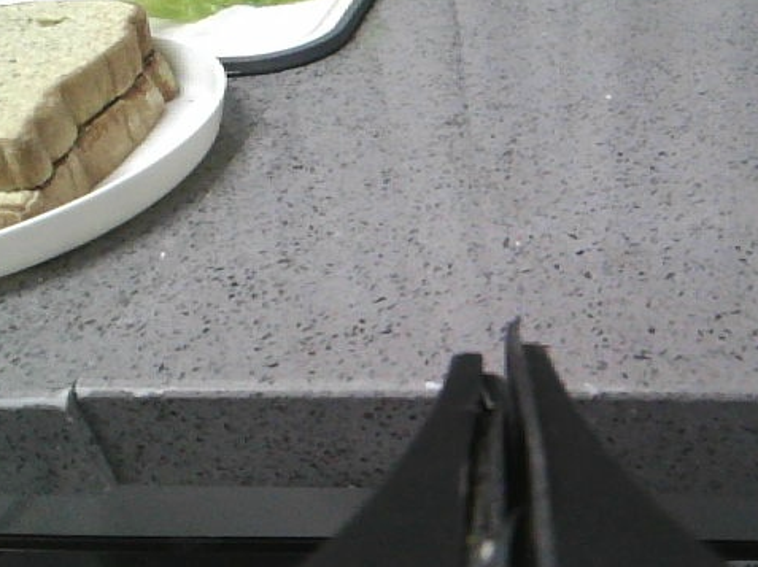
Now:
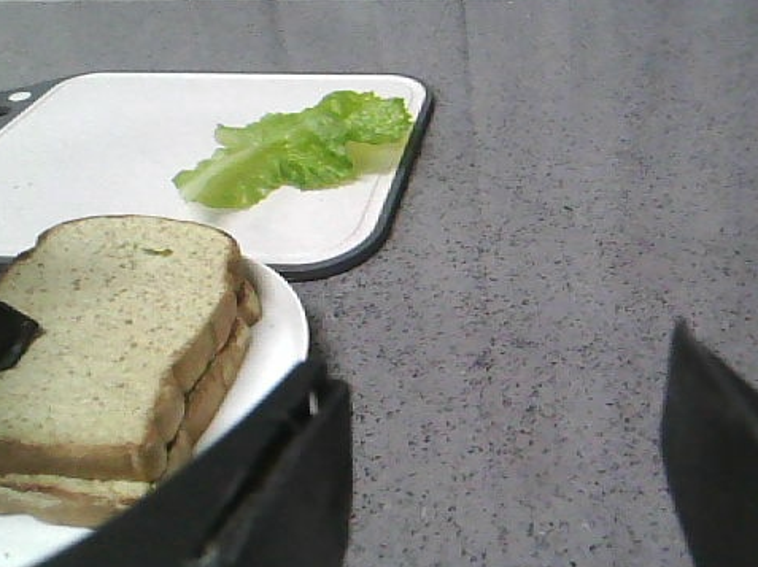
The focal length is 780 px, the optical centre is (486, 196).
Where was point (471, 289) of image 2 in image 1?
[441, 71]
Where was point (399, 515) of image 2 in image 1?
[351, 240]
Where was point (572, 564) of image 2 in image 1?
[556, 266]
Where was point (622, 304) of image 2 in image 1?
[613, 71]
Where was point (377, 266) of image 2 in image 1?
[336, 61]
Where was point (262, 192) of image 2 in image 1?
[212, 9]
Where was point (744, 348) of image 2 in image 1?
[754, 94]
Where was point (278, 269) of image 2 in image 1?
[224, 61]
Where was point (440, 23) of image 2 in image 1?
out of view
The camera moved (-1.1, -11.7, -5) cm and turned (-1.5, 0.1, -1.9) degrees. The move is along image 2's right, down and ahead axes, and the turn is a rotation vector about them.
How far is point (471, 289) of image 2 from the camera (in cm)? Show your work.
Match in image 1: (441, 71)
Lens distortion: small
With the camera's turn undone = (441, 71) rotated by (1.5, -0.1, 1.9) degrees = (444, 48)
Parallax in y = 48 - 289 = -241 px
Pixels from centre = 48 - 196 = -148 px
Depth = (focal length * move down - pixels from centre * move ahead) / parallax = (780 * (-11.7) - (-148) * (-5)) / (-241) = (-9126 - 740) / (-241) = -9866 / (-241) = 40.9 cm
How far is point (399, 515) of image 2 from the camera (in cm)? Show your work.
Match in image 1: (351, 240)
Lens distortion: small
With the camera's turn undone = (351, 240) rotated by (1.5, -0.1, 1.9) degrees = (349, 215)
Parallax in y = 215 - 515 = -300 px
Pixels from centre = 215 - 196 = 19 px
Depth = (focal length * move down - pixels from centre * move ahead) / parallax = (780 * (-11.7) - 19 * (-5)) / (-300) = (-9126 - (-95)) / (-300) = -9031 / (-300) = 30.1 cm
